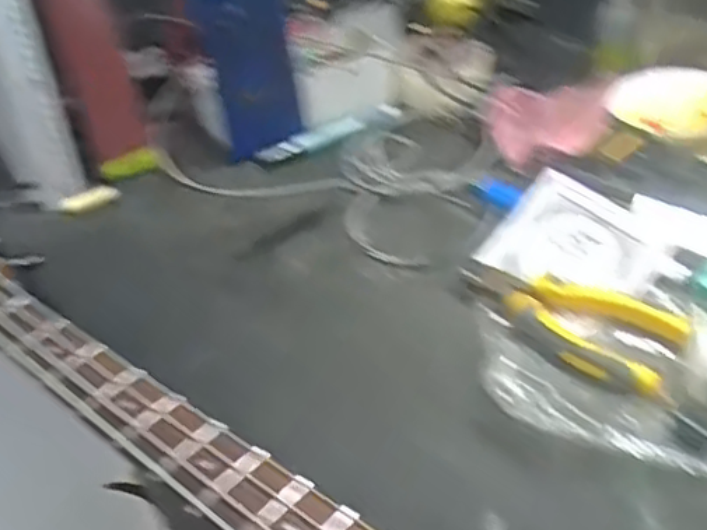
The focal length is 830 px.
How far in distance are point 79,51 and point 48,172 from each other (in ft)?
0.352

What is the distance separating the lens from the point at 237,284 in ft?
2.115

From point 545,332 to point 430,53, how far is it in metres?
0.385

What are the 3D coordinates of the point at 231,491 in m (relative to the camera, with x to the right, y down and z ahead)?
(-0.062, 0.115, 0.417)

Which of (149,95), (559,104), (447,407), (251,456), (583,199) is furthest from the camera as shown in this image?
(149,95)

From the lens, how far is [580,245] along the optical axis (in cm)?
59.0

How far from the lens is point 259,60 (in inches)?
28.42

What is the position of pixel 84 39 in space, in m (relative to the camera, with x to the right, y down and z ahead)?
(-0.230, -0.192, 0.714)

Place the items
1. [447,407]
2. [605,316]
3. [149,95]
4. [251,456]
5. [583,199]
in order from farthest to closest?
1. [149,95]
2. [583,199]
3. [605,316]
4. [447,407]
5. [251,456]

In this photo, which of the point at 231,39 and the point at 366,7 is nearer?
the point at 231,39

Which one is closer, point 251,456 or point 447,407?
point 251,456

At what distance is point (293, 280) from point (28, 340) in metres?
0.200

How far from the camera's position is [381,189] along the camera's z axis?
0.695m

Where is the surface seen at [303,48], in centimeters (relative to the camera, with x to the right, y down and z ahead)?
(-4.6, -19.6, 76.3)

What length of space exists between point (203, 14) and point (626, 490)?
1.663ft

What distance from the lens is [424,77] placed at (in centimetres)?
80.0

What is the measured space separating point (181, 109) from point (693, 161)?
455 millimetres

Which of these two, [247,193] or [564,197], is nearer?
[564,197]

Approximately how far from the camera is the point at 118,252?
0.692 meters

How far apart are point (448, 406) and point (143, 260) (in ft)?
0.997

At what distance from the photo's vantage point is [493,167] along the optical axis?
2.261 feet

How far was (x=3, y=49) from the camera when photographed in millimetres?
683

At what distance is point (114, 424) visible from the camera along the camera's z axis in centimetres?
45.7
